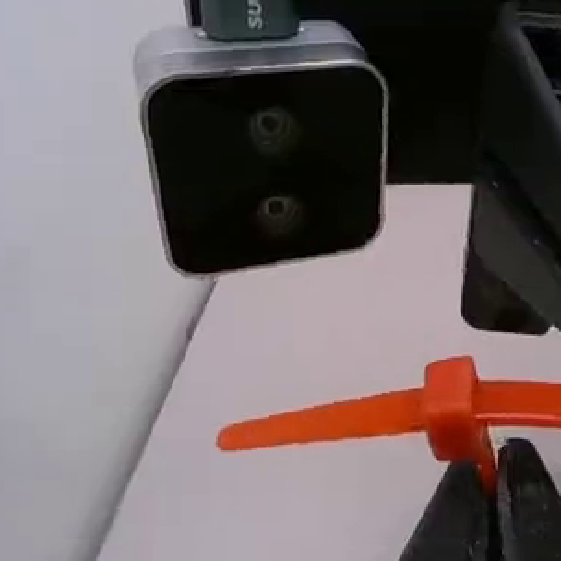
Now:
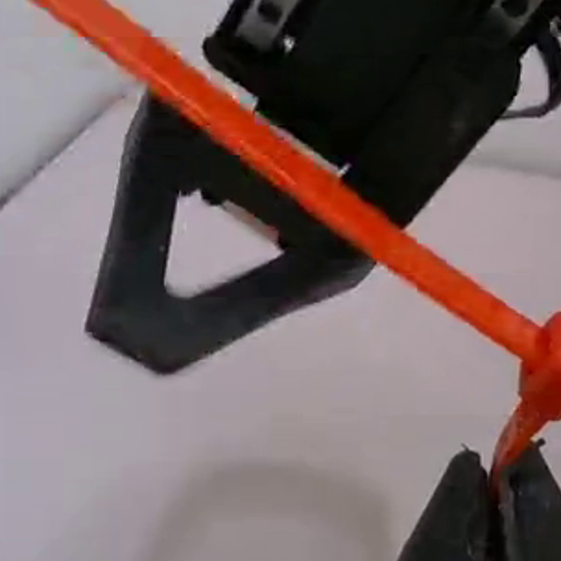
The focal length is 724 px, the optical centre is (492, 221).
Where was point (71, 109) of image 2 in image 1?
hidden
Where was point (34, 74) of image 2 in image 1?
hidden
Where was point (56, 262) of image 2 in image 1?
[257, 366]
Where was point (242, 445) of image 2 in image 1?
hidden
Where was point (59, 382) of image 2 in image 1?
[301, 465]
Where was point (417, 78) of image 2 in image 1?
moved
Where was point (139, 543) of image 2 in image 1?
out of view
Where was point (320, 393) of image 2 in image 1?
hidden
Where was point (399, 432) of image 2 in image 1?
out of view
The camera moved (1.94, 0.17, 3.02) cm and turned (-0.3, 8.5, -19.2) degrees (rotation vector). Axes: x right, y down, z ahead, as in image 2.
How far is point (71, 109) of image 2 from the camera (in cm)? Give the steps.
Same point in image 1: hidden, so can't triangulate
Estimated depth ≈ 78.3 cm
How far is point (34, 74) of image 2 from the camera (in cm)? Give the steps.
Same point in image 1: hidden, so can't triangulate
Estimated depth ≈ 70.1 cm
